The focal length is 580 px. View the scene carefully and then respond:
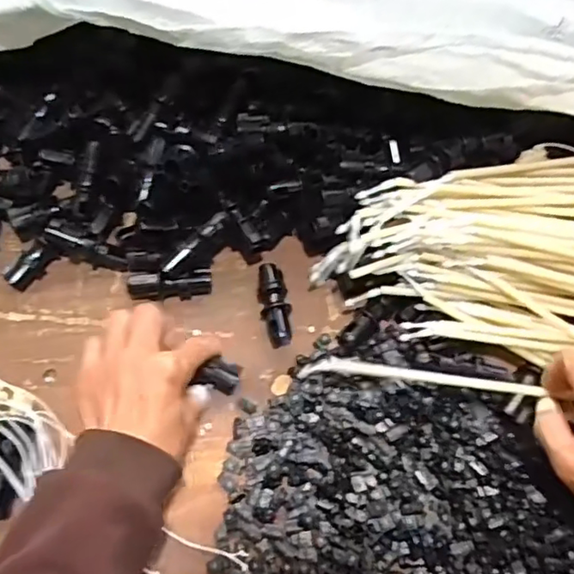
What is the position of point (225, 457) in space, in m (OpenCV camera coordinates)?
(-0.044, 0.122, 0.418)

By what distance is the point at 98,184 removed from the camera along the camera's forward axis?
48.6cm

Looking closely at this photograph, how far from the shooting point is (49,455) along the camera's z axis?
41.3 centimetres

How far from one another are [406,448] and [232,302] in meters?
0.18

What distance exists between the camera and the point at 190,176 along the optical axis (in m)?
0.46

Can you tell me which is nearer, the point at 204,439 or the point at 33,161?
the point at 204,439

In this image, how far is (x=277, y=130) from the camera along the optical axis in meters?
0.45

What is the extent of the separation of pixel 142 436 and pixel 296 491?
12.0 cm

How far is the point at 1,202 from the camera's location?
1.600ft

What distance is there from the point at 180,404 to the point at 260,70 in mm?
285

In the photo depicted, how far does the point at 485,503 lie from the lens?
39.3 cm

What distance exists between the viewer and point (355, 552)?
0.38 m

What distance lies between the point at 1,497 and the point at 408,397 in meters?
0.29

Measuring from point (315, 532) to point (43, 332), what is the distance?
0.26 m

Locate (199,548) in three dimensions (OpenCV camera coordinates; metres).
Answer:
(-0.058, 0.175, 0.389)

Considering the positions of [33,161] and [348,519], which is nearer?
[348,519]

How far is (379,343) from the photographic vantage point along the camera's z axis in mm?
451

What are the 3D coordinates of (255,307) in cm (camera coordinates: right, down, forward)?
(-2.5, 1.6, 47.1)

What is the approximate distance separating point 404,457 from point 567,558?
0.12 m

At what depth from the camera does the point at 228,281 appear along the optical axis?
48.4 centimetres

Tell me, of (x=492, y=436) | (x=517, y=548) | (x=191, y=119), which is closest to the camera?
(x=517, y=548)

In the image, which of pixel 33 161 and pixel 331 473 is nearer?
pixel 331 473

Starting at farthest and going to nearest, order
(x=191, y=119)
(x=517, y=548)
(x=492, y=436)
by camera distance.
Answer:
(x=191, y=119) > (x=492, y=436) > (x=517, y=548)
